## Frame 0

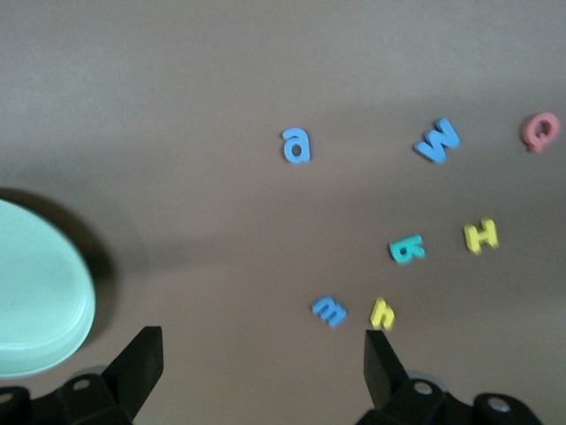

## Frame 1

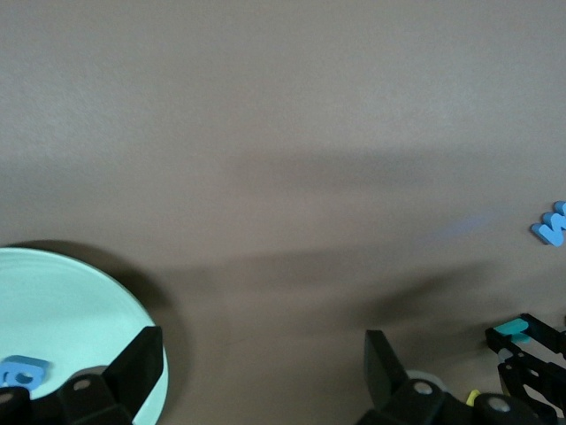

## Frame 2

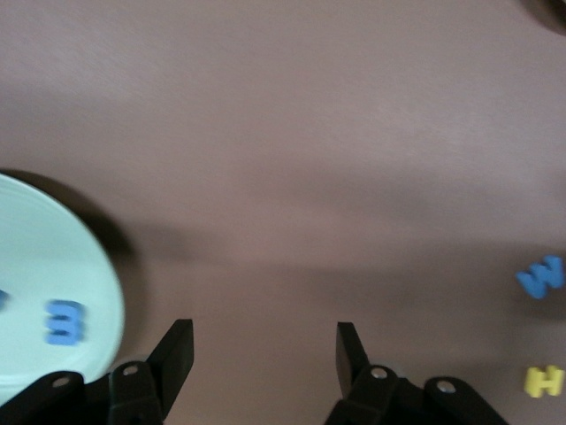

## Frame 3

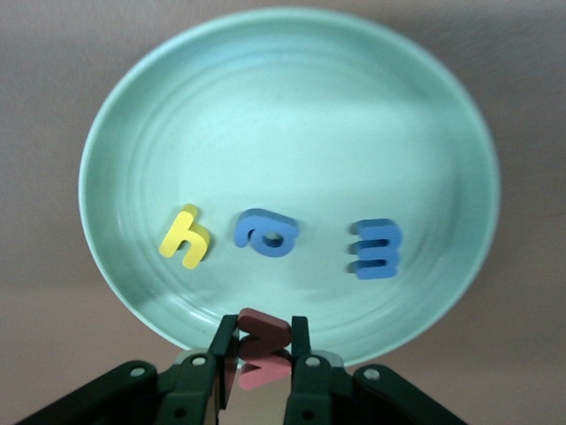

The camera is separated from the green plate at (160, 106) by 15.6 cm.
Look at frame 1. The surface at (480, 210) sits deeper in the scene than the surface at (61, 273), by 5.6 cm.
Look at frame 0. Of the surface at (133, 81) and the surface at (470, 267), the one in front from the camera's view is the surface at (133, 81).
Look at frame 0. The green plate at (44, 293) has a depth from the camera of 35.5 cm.
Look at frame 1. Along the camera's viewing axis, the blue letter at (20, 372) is 25.5 cm out.
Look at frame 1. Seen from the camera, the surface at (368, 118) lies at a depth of 27.2 cm.
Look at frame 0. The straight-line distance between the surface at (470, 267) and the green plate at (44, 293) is 47.1 cm.
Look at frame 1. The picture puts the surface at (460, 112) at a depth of 28.4 cm.
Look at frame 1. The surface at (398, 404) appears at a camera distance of 9.5 cm.
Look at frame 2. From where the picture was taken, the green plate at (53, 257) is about 25.9 cm away.
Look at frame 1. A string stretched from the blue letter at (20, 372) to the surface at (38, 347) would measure 1.9 cm.
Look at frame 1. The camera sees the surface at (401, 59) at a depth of 26.7 cm.
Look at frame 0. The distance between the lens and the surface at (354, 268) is 38.5 cm.
